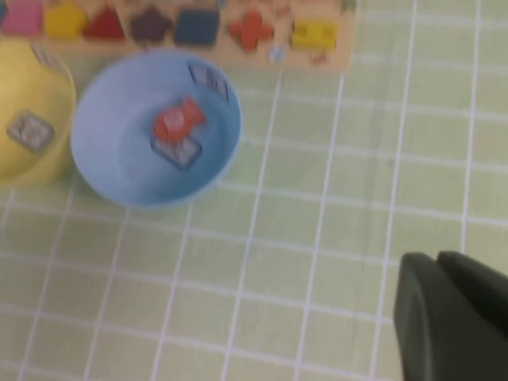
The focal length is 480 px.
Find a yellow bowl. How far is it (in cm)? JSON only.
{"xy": [37, 90], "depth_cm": 39.4}
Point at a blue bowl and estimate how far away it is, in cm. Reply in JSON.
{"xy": [121, 159], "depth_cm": 36.8}
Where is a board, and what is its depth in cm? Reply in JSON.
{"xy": [297, 45], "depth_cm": 38.3}
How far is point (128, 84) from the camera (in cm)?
37.8
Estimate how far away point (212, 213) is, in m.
0.36
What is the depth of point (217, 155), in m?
0.37
